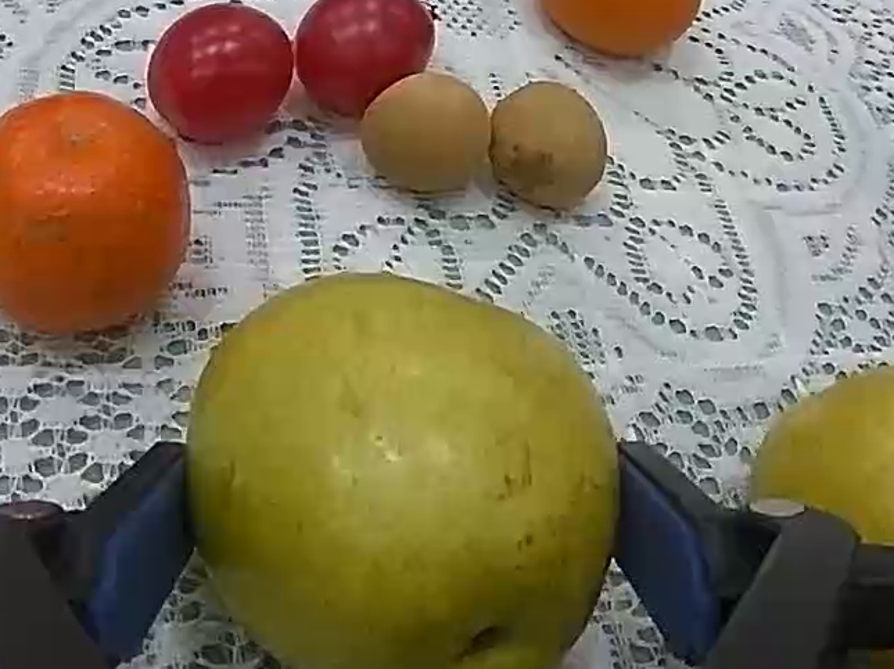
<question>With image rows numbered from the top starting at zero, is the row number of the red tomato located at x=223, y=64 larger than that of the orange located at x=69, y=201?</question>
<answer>no</answer>
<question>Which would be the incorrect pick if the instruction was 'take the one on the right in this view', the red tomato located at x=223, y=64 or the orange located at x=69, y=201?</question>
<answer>the orange</answer>
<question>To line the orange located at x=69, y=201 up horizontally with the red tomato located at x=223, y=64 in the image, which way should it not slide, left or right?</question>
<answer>left</answer>
